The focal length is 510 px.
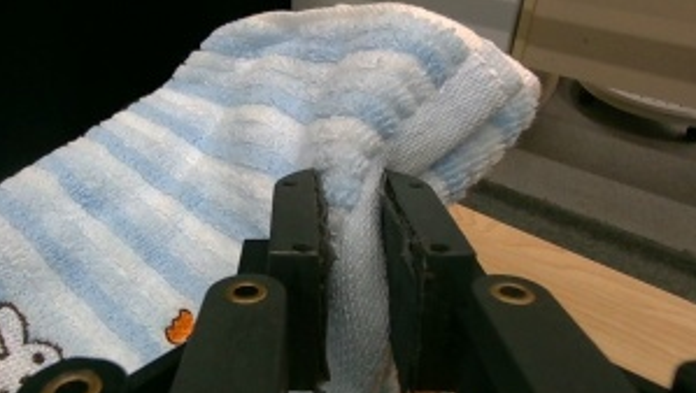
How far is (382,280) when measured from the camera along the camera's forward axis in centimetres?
9.6

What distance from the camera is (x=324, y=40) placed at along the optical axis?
156mm

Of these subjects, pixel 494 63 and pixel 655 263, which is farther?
pixel 655 263

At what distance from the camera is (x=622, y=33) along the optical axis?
1164 mm

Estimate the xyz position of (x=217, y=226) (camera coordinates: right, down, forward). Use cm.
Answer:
(-3.3, 0.8, 12.4)

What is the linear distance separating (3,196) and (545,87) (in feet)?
5.84

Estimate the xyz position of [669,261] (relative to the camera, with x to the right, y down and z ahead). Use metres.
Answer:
(0.740, 0.150, 1.239)

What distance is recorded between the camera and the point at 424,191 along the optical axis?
9.8 cm

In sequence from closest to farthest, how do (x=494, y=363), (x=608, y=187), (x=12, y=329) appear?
(x=494, y=363) < (x=12, y=329) < (x=608, y=187)

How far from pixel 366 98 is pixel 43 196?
0.09 metres

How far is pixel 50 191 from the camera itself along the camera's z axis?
0.13m

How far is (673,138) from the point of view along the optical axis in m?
1.64

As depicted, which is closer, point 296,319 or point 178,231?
point 296,319

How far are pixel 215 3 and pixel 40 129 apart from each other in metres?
0.57

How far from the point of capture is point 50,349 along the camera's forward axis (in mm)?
102

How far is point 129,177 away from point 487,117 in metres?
0.10

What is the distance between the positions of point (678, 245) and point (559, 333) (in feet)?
4.72

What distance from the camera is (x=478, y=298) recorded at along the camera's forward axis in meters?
0.07

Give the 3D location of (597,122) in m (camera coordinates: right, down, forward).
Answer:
(0.804, -0.244, 1.708)

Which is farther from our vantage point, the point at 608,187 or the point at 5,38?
the point at 608,187

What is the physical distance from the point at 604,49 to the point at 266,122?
1267 millimetres

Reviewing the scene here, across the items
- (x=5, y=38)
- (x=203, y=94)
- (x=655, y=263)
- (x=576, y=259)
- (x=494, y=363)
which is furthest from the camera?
(x=655, y=263)

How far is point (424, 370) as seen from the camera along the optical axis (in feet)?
0.26
